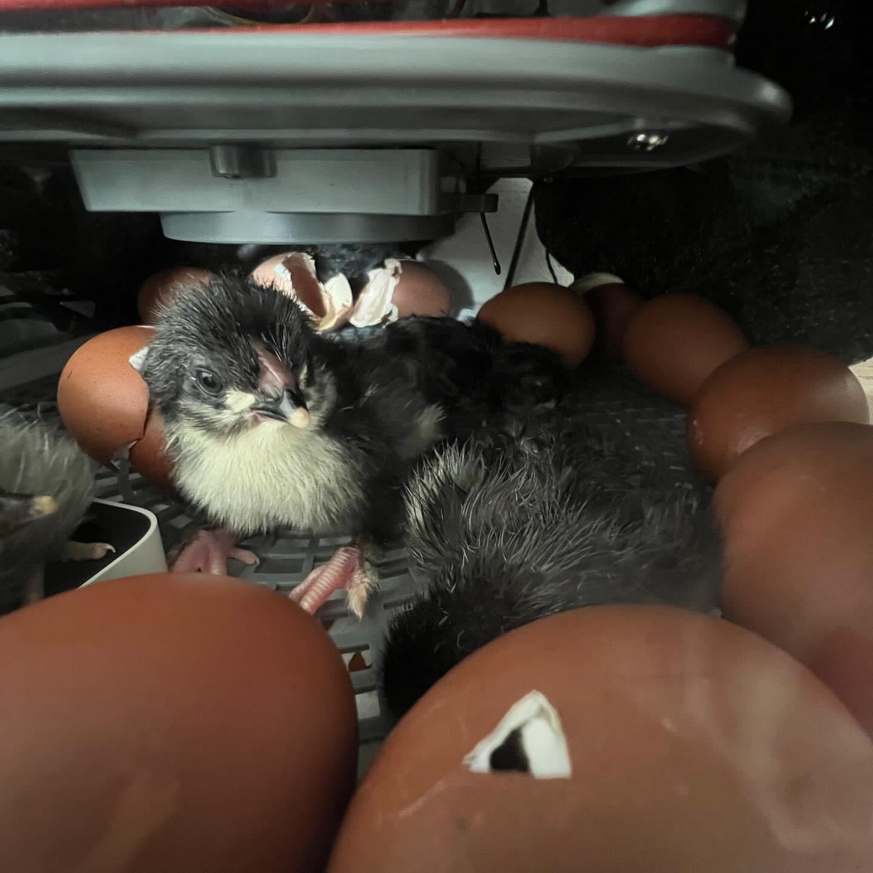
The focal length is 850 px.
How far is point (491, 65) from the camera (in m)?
0.164
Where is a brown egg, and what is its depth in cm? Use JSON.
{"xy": [768, 402], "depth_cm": 25.9}
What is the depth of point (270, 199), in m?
0.263
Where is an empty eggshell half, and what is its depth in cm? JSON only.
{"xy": [308, 288], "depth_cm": 33.8}
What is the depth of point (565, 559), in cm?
21.5
